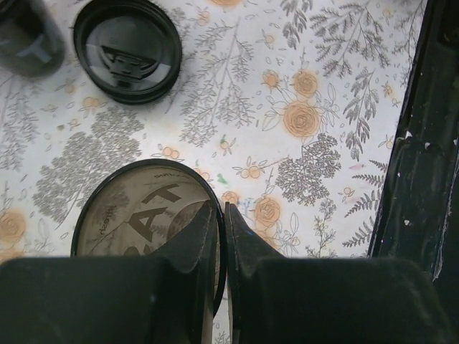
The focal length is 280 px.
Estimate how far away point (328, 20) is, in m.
0.323
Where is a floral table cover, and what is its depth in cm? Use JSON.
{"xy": [281, 107], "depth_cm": 30.4}
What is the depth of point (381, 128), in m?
0.312
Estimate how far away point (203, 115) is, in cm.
29.6
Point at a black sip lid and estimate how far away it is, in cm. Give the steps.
Position in the image: (126, 41)
Edges: (76, 52), (181, 52)
Span in pixels = 181 - 76 = 105 px
Actual span ~ 9.1 cm
Depth = focal length * actual span / span in pixels = 280 * 9.1 / 105 = 24.3 cm
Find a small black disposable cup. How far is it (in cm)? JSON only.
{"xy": [32, 46], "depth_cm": 23.5}
